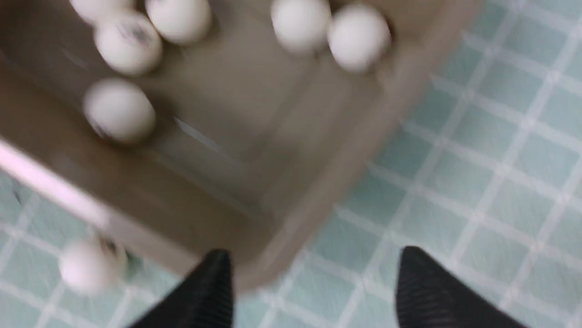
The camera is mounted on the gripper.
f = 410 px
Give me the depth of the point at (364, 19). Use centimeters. 26.5cm
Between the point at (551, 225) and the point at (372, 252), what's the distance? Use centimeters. 12.9cm
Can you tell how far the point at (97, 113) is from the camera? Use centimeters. 27.3cm
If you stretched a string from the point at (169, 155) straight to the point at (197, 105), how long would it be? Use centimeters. 4.1cm
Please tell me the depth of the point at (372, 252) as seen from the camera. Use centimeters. 29.7cm
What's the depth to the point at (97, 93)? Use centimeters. 28.0cm
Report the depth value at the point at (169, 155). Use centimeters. 30.2cm
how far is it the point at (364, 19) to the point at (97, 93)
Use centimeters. 18.4cm
